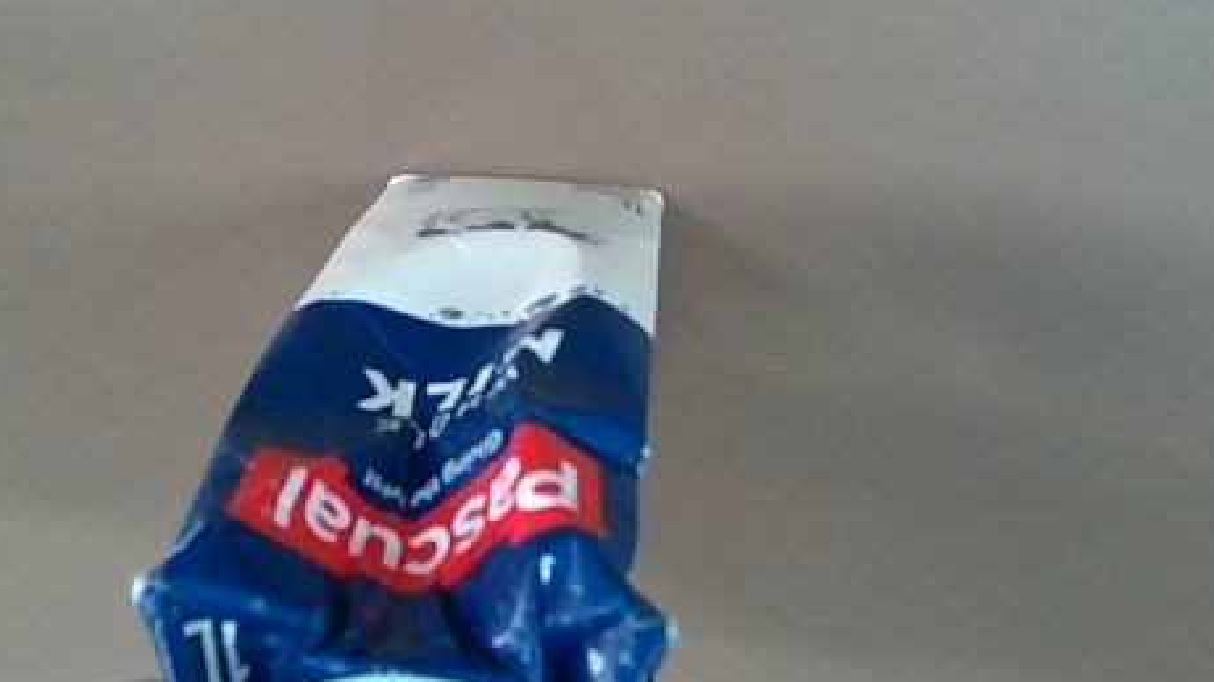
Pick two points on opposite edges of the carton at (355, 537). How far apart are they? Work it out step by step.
Actual span ≈ 5.1 cm
Opposite edges: (177, 537), (635, 537)
Span in pixels = 635 - 177 = 458 px
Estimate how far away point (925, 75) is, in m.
0.256
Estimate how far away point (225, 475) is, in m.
0.123
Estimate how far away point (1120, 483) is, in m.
0.285
